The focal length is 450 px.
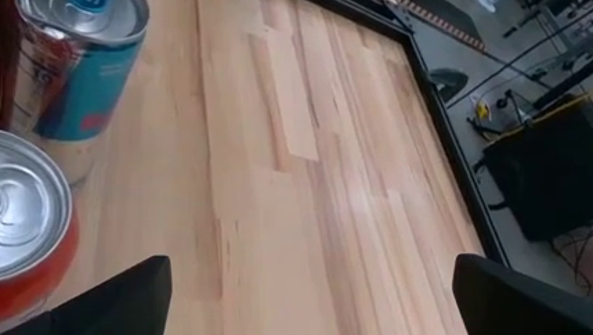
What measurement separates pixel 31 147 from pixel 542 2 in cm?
512.0

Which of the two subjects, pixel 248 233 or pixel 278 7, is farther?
pixel 278 7

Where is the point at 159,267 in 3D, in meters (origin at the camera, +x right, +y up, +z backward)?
(-0.030, -0.022, -0.096)

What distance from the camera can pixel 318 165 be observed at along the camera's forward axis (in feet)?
1.637

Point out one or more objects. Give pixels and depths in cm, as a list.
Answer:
- teal can (72, 39): 17.4 cm

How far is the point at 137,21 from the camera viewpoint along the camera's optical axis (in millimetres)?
196

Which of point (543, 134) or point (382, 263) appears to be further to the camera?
point (543, 134)

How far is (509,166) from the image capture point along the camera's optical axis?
243.4 centimetres

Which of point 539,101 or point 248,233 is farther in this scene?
point 539,101

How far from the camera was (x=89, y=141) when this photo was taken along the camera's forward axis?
0.231 meters

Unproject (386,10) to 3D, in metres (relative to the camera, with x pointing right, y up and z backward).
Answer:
(0.153, 0.269, -0.794)

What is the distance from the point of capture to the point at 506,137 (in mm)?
2528

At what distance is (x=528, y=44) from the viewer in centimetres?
452.8

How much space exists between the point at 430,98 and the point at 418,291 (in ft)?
1.177

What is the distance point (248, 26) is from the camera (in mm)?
567

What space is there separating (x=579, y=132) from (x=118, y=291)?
102.64 inches

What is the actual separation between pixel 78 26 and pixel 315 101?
0.402 m

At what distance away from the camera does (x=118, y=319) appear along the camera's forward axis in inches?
3.00
